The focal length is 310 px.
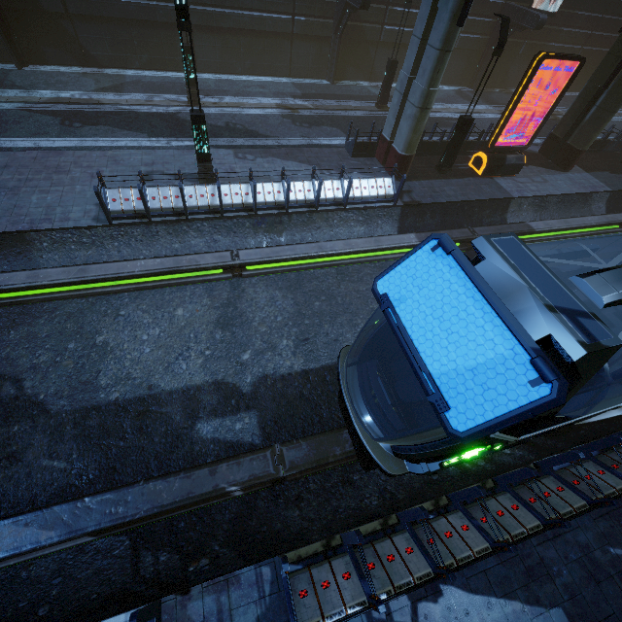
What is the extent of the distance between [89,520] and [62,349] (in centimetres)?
482

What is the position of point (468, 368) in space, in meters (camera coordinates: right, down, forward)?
(1.89, 0.69, 3.72)

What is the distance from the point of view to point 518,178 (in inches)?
635

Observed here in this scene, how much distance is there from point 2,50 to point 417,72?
21.5m

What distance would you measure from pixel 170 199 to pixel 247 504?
31.6 ft

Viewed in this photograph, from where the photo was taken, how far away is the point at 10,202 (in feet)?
34.0

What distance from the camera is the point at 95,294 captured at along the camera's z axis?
980 cm

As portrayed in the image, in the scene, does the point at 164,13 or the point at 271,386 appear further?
the point at 164,13

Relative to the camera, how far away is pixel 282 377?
893cm

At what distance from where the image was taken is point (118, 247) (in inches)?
417

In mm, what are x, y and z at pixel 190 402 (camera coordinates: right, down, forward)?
(-3179, 2413, 8172)

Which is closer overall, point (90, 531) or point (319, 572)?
point (319, 572)

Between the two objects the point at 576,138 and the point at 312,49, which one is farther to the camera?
the point at 312,49

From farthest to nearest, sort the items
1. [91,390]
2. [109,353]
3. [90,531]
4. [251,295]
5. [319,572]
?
[251,295], [109,353], [91,390], [90,531], [319,572]

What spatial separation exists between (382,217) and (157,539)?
12634mm

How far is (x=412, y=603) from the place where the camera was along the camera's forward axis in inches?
215

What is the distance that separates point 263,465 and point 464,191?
14.4 meters

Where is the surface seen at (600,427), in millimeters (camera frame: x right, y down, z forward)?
(7881, 3165, 8477)

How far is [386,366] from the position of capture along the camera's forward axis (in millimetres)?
6781

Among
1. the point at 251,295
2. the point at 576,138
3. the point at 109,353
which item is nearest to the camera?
the point at 109,353

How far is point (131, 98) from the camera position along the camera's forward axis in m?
16.2

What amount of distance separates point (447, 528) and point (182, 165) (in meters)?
14.7

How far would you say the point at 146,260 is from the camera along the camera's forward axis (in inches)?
394
